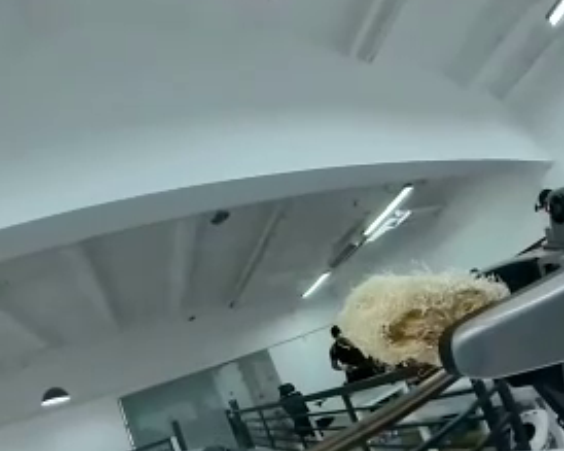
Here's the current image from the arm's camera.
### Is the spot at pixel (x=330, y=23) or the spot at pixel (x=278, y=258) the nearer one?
The spot at pixel (x=330, y=23), I think.

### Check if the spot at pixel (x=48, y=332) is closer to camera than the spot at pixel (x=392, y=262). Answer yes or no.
Yes.

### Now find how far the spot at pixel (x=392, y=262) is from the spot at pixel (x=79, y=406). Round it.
Roughly 6.7 m.

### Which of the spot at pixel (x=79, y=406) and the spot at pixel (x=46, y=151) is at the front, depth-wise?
The spot at pixel (x=46, y=151) is closer to the camera.

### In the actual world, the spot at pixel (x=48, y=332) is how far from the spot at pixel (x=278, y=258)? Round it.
My estimate is 4.0 m.

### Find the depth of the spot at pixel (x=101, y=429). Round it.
Looks like 4.1 m.

